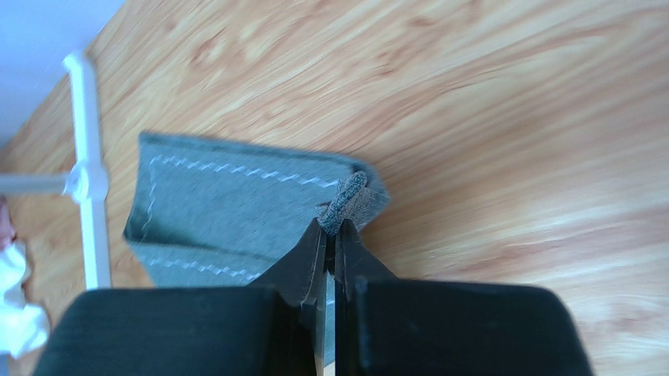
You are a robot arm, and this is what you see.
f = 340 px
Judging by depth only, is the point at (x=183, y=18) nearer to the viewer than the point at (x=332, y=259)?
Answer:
No.
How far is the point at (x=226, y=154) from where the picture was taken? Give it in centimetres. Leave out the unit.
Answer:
36.0
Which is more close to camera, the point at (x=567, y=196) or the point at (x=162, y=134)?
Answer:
point at (x=567, y=196)
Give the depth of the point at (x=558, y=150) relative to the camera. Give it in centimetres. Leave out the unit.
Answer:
21.4
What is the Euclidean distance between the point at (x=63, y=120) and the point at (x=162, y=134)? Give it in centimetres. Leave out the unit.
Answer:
27.3
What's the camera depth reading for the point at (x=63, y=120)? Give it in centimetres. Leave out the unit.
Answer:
54.9
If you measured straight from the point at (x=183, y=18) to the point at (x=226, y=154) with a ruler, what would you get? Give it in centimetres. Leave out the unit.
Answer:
17.9
